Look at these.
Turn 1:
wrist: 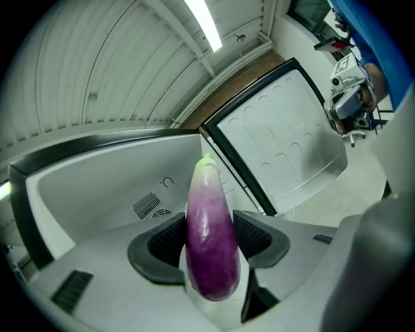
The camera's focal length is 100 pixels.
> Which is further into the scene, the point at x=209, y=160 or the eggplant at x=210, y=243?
The point at x=209, y=160.
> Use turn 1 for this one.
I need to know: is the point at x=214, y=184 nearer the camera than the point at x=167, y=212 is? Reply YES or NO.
YES.
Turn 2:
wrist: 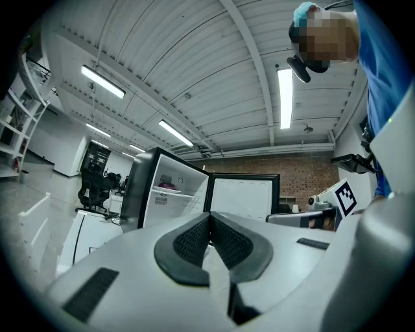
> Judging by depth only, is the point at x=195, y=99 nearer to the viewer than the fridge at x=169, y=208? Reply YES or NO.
NO.
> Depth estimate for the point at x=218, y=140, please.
3.25 metres.
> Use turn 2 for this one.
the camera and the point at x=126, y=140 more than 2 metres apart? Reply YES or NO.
YES.
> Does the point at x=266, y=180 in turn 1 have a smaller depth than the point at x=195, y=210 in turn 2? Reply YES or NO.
YES.
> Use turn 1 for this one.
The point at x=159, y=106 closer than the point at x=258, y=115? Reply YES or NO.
NO.
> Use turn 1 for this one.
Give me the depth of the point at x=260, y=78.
0.22 metres.
